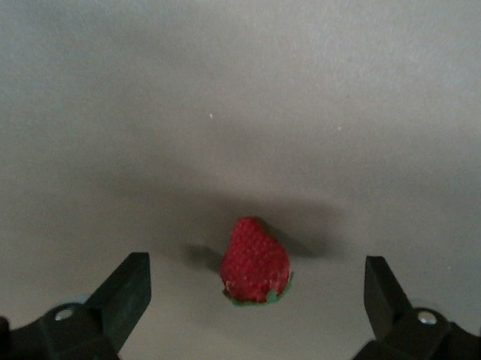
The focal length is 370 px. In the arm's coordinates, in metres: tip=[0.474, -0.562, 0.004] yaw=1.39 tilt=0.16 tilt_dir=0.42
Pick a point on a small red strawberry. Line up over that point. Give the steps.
Small red strawberry: at (256, 266)
Where the gripper would land: (258, 275)
Offset right in the image ~ -0.001 m
Offset up in the image ~ 0.010 m
Image right, in the arm's axes = (cos(yaw), sin(yaw)) = (cos(1.39), sin(1.39)) = (0.180, 0.984)
Image up, in the arm's axes = (-sin(yaw), cos(yaw)) = (-0.984, 0.180)
Move = offset right * image right + offset up * image up = -0.001 * (0.180, 0.984) + 0.010 * (-0.984, 0.180) = (-0.010, 0.001) m
Target = tip + move = (0.474, -0.562) + (-0.010, 0.001) = (0.464, -0.561) m
Distance to move = sqrt((-0.010)**2 + 0.001**2) = 0.010 m
Lined up already (within 0.02 m)? 0.010 < 0.02, so yes
